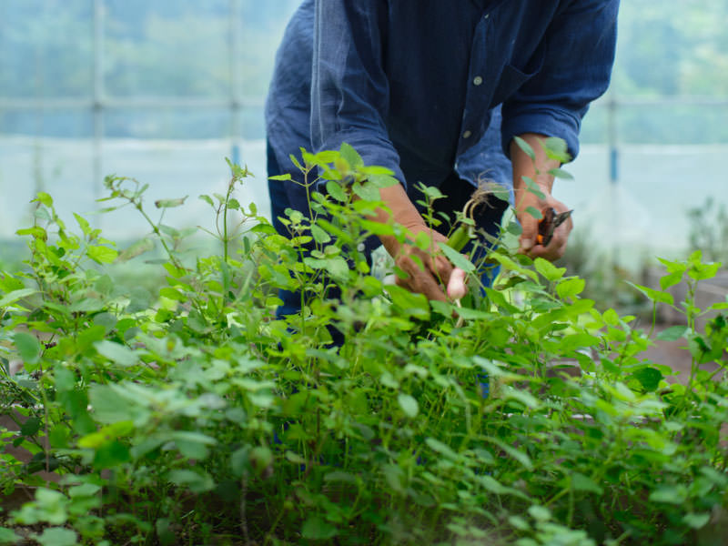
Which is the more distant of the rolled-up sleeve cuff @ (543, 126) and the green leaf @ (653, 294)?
The rolled-up sleeve cuff is more distant.

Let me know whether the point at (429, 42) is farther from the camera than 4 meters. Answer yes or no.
No.

